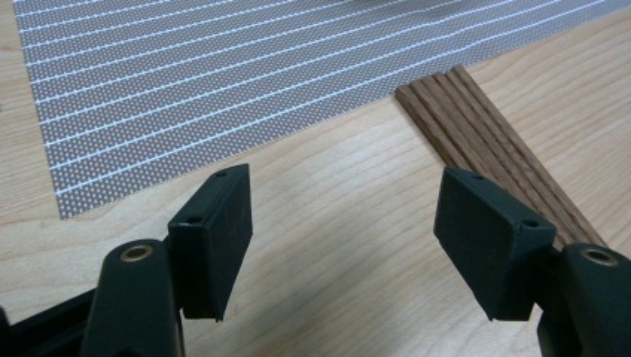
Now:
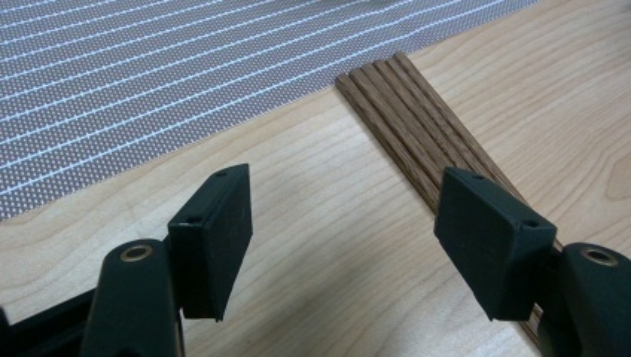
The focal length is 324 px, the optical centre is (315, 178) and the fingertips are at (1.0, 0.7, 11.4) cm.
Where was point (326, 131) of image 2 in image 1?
[389, 141]
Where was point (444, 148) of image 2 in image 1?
[506, 165]
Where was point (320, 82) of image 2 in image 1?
[380, 92]
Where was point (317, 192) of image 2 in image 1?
[381, 203]
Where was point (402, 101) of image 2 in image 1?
[463, 116]
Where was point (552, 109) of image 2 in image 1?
[612, 130]
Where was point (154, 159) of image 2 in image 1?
[206, 166]
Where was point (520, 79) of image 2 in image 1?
[577, 98]
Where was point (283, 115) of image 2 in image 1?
[344, 123]
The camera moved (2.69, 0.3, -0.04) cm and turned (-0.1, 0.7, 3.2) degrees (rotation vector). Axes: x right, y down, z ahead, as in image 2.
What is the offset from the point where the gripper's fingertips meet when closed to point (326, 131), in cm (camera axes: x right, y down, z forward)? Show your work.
Match in image 1: (389, 141)
Lens distortion: small
With the camera's turn undone = (389, 141) rotated by (0.1, -0.7, -3.2) degrees = (383, 137)
Shift in x = 383 - 326 = 57 px
Pixels from centre = 383 - 315 = 68 px
Depth = (focal length * move right - pixels from centre * move ahead) / shift = (324 * 2.69 - 68 * (-0.04)) / 57 = (871.56 - (-2.72)) / 57 = 874.28 / 57 = 15.3 cm
Right of the camera = (x - centre x) * depth / focal length = (326 - 315) * 15.3 / 324 = 0.5 cm
Down from the camera = (y - centre y) * depth / focal length = (131 - 178) * 15.3 / 324 = -2.2 cm
From the fingertips = (right, down, depth) - fingertips = (0.5, -2.2, 15.3) - (1.0, 0.7, 11.4) = (-0.5, -2.9, 3.9) cm
Would closing now pinch that exact spot? no
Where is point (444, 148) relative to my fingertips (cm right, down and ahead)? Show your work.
Match in image 1: (506, 165)
Lens distortion: small
With the camera's turn undone = (506, 165) rotated by (0.1, -0.7, -3.2) degrees = (500, 154)
Shift in x = 500 - 444 = 56 px
Pixels from centre = 500 - 315 = 185 px
Depth = (focal length * move right - pixels from centre * move ahead) / shift = (324 * 2.69 - 185 * (-0.04)) / 56 = (871.56 - (-7.4)) / 56 = 878.96 / 56 = 15.7 cm
Right of the camera = (x - centre x) * depth / focal length = (444 - 315) * 15.7 / 324 = 6.3 cm
Down from the camera = (y - centre y) * depth / focal length = (148 - 178) * 15.7 / 324 = -1.5 cm
From the fingertips = (right, down, depth) - fingertips = (6.3, -1.5, 15.7) - (1.0, 0.7, 11.4) = (5.3, -2.2, 4.3) cm
Would closing now pinch that exact spot? no
